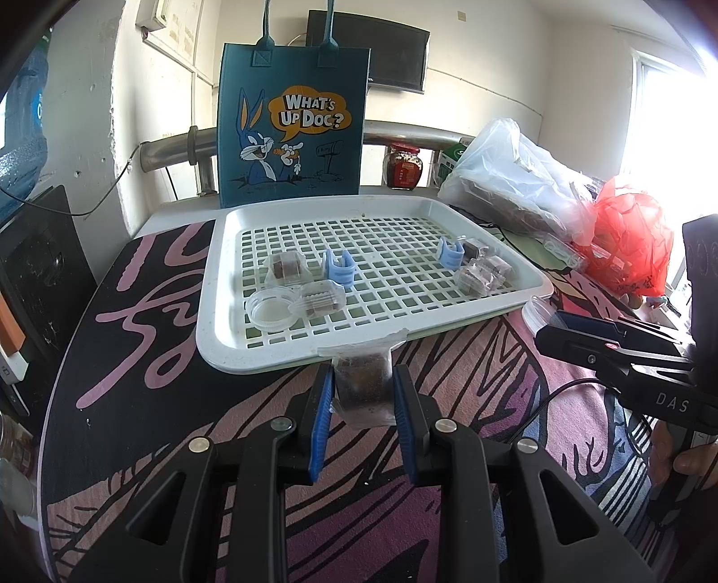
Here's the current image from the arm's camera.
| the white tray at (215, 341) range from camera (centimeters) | 14.3 |
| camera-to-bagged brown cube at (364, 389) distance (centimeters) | 11.3 |
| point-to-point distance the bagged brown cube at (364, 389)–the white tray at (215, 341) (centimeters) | 9.2 |
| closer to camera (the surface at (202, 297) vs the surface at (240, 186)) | surface at (202, 297) |
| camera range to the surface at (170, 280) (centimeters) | 23.7 |
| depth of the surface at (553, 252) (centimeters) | 37.2 |
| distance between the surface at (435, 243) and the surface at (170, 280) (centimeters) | 30.6 |
